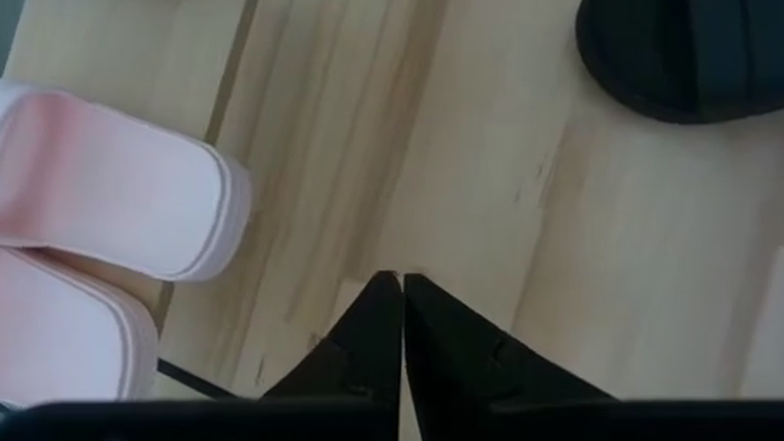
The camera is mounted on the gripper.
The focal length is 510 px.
Input: To have a horizontal scan of the image reach the pink slide at 57,174 only after the black slide at 718,32, should it begin at the left or right edge?
Output: Right.
Input: Would the test x > width / 2 evaluate to true for the pink slide at 57,174?
Output: No.
Input: Turning the photo upside down by spinning it 180 degrees, on which side would the black slide at 718,32 appear, left or right?
Output: Left.
